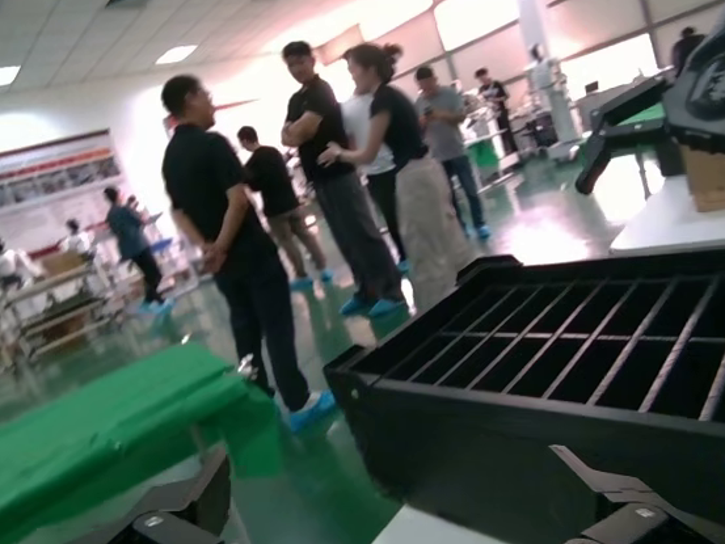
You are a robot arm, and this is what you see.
[request] What's the camera's distance to the point at 404,521?
[reply] ~546 mm
[request] How much farther away does the point at 698,193 sit than the point at 589,350?
[reply] ~591 mm
[request] Tell me if the point at 527,320 is beyond 1000 mm from the camera. (yes/no)
[reply] no
[request] How far is the point at 20,87 from me, looking through this camera?
[reply] ~6022 mm
[request] Which sits in front relative to the camera, the point at 245,245 or the point at 458,169?
[reply] the point at 245,245
